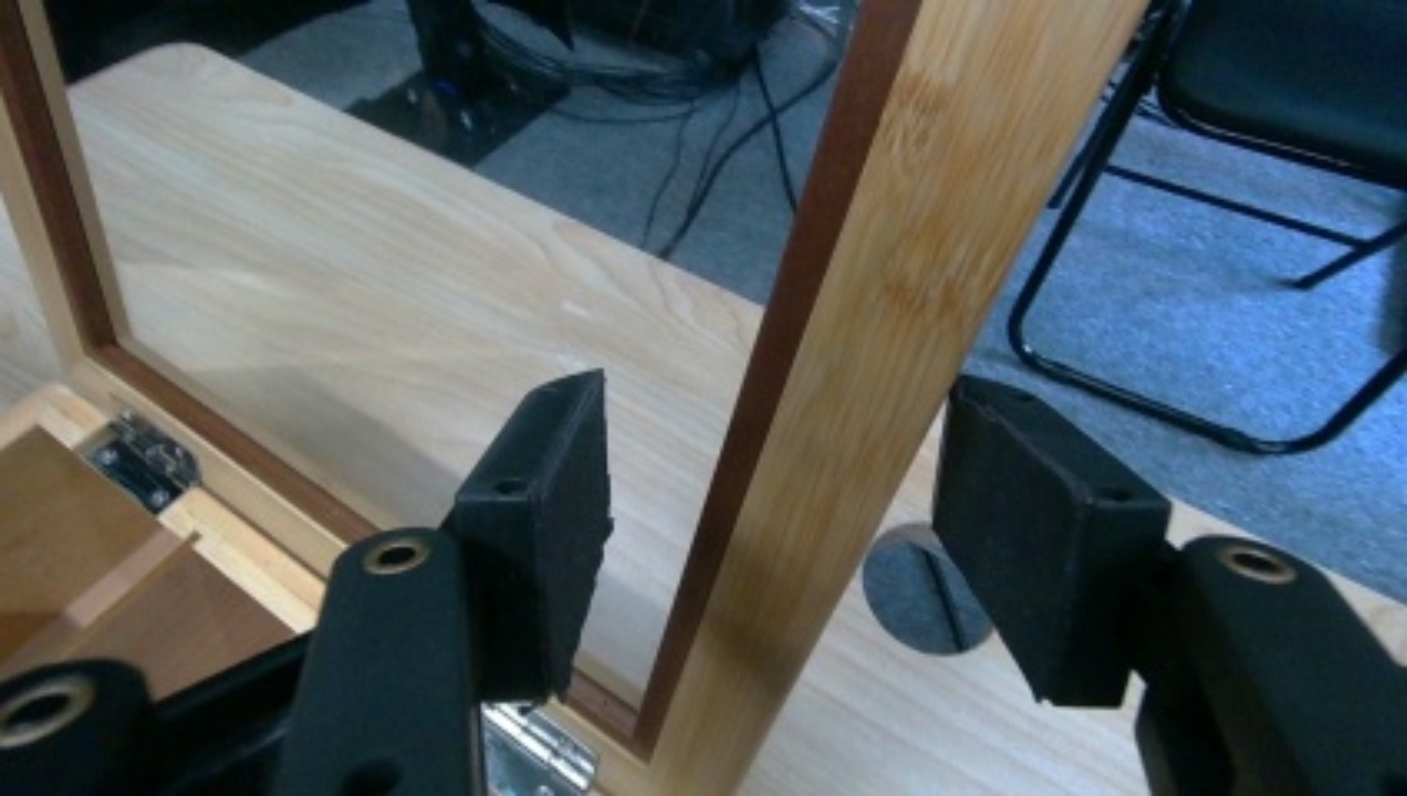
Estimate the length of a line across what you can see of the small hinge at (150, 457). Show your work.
True size ≈ 1.8 cm
Opposite edges: (124, 490), (167, 436)
Size in pixels = √((167 - 124)² + (490 - 436)²) = 69 px
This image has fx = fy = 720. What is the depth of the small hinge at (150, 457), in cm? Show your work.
Distance = focal length × true size / size in pixels = 720 × 1.8 / 69 = 18.8 cm
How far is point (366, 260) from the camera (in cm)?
34.9
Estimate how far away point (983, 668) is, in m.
0.243
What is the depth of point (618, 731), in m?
0.147
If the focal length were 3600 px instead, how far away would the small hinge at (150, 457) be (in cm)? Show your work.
Distance = focal length × true size / size in pixels = 3600 × 1.8 / 69 = 93.9 cm
